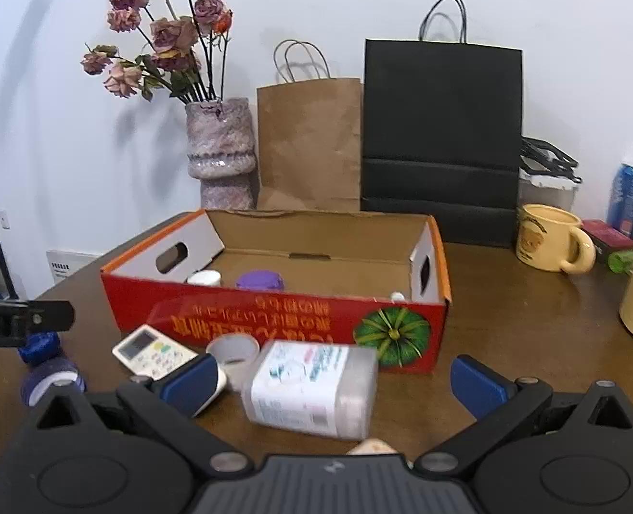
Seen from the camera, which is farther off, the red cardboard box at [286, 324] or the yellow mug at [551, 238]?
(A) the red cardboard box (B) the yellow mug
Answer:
B
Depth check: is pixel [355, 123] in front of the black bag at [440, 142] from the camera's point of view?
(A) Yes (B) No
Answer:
B
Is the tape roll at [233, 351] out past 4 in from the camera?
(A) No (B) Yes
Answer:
B
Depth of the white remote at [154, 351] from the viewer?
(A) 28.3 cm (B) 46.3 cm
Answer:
A
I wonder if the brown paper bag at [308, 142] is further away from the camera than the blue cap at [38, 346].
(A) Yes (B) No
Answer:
A
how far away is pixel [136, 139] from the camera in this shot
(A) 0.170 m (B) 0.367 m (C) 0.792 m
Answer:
C
